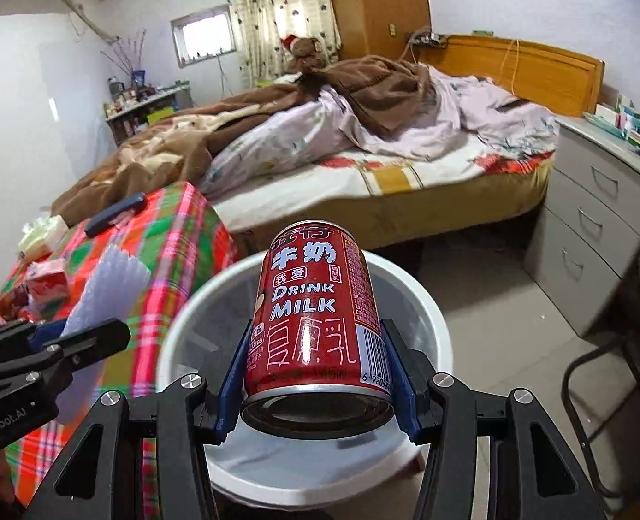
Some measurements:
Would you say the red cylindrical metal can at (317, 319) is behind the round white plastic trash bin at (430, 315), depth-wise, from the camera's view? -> no
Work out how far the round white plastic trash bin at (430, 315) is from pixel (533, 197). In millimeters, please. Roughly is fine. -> 763 mm
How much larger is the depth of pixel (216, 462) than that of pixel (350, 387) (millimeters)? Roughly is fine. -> 76 mm
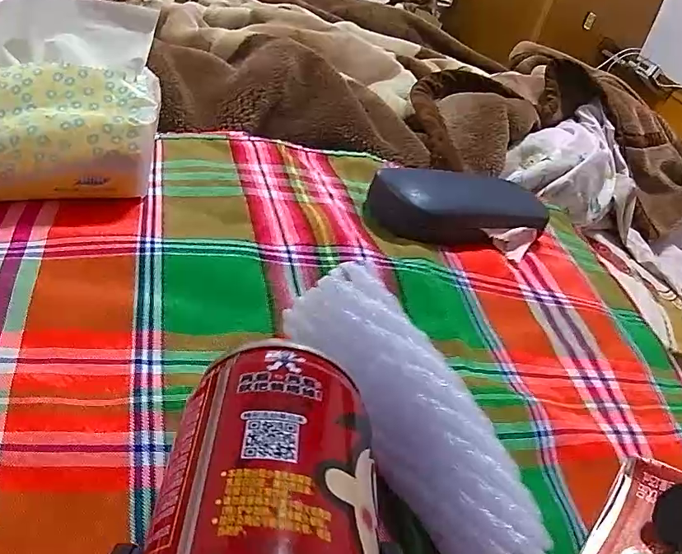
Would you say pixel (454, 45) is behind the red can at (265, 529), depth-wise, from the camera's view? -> yes
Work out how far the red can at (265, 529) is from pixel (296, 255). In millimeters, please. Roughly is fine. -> 162 mm
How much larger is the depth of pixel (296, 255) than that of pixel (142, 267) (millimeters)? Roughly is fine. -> 36 mm
